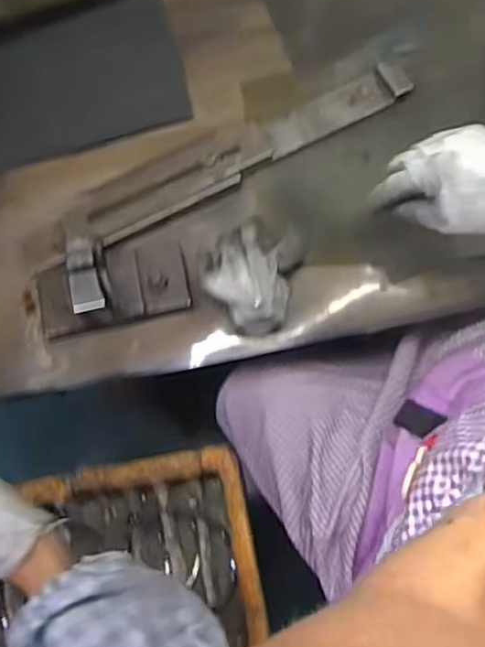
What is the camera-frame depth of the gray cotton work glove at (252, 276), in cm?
57.6
